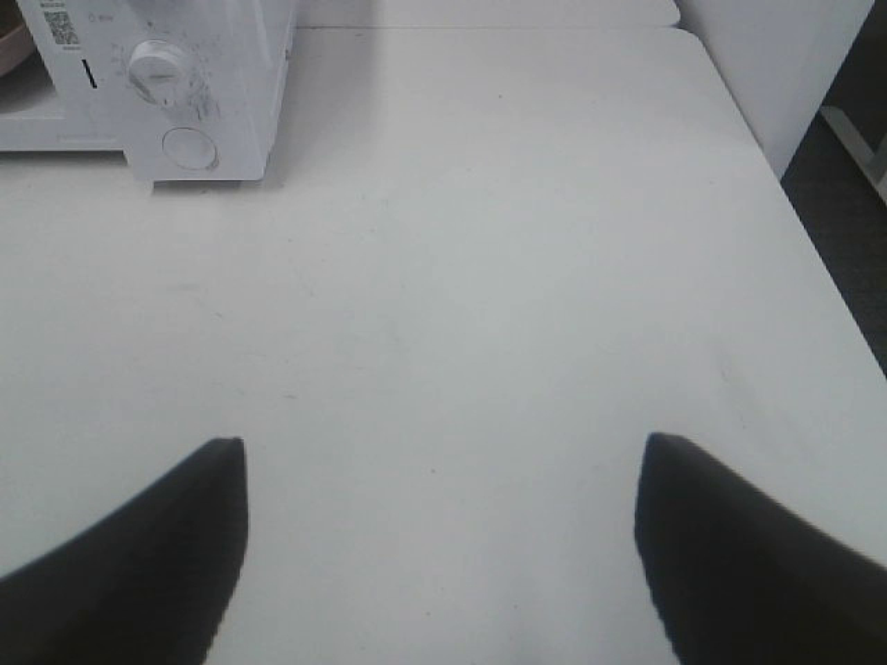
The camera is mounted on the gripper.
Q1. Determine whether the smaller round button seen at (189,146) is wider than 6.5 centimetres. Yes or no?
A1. No.

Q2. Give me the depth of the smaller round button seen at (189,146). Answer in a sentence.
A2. The camera depth at the smaller round button seen at (189,146) is 48.1 centimetres.

